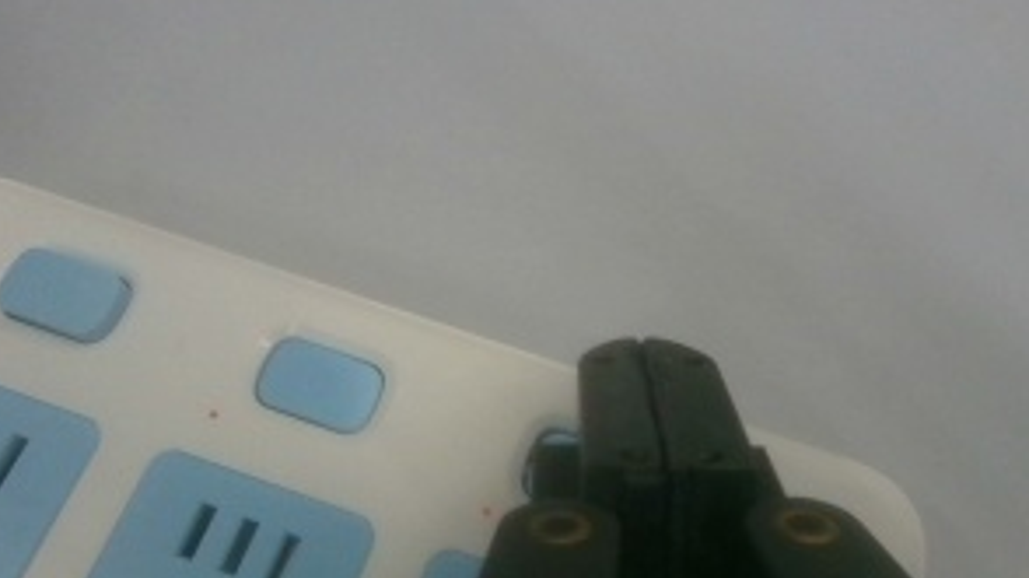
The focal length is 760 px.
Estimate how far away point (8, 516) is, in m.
0.104
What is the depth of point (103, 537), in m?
0.103
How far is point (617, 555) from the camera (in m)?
0.068
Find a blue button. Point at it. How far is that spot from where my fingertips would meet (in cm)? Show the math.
Where the fingertips would meet: at (632, 397), depth ≈ 11.2 cm
Blue button: at (61, 292), depth ≈ 11.4 cm
Forward = object depth - fingertip depth = 11.4 - 11.2 = 0.2 cm
Right of the fingertips ≈ -8.6 cm
Down from the fingertips ≈ -1.6 cm
Total distance = √(forward² + right² + down²) = √(0.2² + (-8.6)² + (-1.6)²) = 8.7 cm
